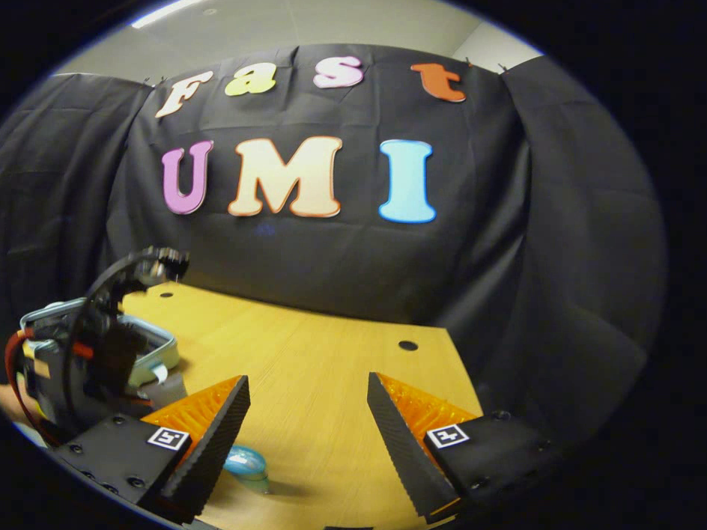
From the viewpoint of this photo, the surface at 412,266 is 0.742 m away.
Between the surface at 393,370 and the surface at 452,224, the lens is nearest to the surface at 393,370.
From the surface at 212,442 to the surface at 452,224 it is 0.789 m.
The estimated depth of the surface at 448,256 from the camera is 0.734 m.
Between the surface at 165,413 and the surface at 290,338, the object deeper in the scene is the surface at 290,338.
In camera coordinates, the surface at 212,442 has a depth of 0.060 m.
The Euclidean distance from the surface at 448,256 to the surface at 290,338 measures 0.550 m.
